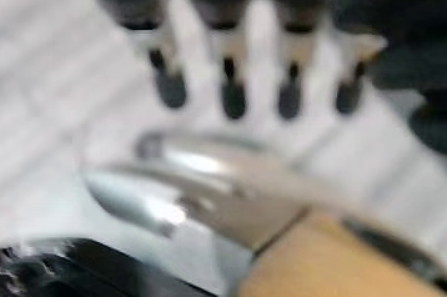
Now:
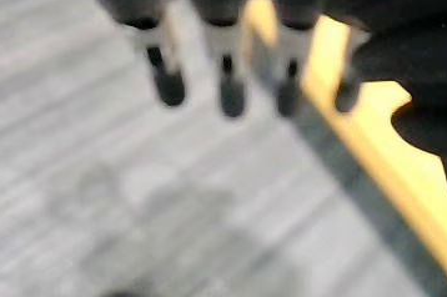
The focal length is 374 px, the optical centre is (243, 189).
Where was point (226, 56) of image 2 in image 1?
on the gripper
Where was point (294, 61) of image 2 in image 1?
on the gripper
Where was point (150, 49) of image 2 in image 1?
on the gripper
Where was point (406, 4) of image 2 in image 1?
on the gripper
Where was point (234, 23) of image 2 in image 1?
on the gripper
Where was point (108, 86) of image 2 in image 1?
out of view
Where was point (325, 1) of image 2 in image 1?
on the gripper
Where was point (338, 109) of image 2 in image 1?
on the gripper
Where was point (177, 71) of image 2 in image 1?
on the gripper
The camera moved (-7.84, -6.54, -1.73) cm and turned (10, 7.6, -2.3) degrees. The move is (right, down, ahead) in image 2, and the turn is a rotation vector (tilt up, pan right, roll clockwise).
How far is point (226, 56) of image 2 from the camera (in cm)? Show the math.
Same point in image 1: it moves with the camera, so can't triangulate
Depth by eye ≈ 14.2 cm
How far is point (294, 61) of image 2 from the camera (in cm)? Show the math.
Same point in image 1: it moves with the camera, so can't triangulate
Depth by eye ≈ 13.9 cm
